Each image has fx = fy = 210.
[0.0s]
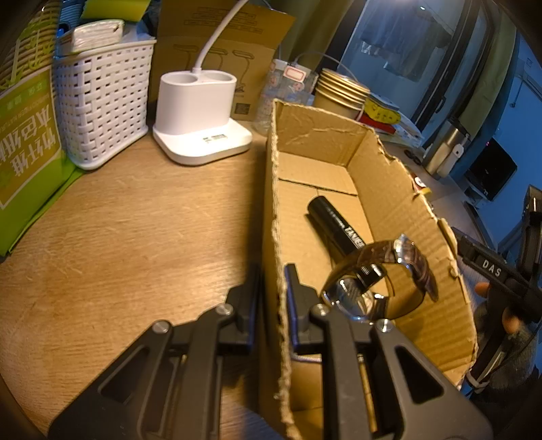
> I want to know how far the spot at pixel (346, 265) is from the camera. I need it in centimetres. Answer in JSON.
{"value_cm": 11.4}
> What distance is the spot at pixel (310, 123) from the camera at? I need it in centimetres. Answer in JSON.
{"value_cm": 21.5}
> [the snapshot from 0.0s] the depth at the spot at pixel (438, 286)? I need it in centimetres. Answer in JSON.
{"value_cm": 10.4}
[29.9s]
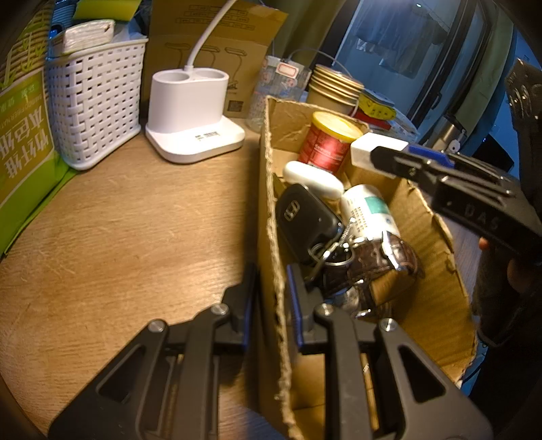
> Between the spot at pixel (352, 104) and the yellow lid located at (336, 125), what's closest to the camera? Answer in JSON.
{"value": "yellow lid located at (336, 125)"}
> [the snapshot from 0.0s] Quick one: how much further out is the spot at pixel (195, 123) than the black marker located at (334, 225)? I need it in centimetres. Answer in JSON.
{"value_cm": 4.0}
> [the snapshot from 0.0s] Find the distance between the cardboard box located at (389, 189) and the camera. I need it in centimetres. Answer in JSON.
{"value_cm": 17.7}
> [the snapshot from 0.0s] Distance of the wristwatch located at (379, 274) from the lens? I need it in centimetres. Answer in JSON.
{"value_cm": 12.9}
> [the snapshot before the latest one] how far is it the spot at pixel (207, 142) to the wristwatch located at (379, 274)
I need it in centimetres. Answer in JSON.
{"value_cm": 19.9}
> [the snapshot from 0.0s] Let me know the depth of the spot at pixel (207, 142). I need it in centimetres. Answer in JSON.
{"value_cm": 20.0}
